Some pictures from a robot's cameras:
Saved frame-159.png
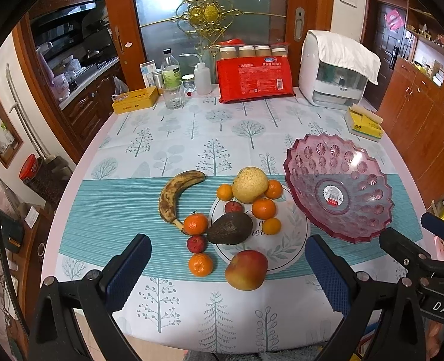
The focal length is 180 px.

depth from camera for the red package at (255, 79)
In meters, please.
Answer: 0.563
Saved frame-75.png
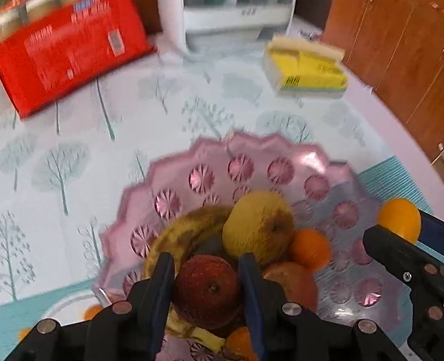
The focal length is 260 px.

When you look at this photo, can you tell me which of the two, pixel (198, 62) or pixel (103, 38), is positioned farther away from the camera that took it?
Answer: pixel (198, 62)
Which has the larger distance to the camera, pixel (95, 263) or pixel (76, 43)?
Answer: pixel (76, 43)
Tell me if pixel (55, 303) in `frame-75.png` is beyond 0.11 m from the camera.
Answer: yes
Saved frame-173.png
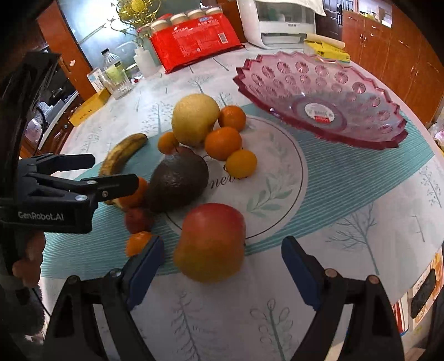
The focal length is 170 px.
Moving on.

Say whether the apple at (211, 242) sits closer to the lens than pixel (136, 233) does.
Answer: yes
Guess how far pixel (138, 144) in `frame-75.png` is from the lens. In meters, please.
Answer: 0.338
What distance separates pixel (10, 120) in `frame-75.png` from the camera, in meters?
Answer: 0.365
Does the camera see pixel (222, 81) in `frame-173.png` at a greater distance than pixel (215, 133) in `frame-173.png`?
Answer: yes
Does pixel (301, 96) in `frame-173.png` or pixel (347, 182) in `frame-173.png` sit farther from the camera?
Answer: pixel (301, 96) in `frame-173.png`
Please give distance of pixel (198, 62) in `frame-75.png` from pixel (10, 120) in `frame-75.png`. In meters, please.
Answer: 0.397
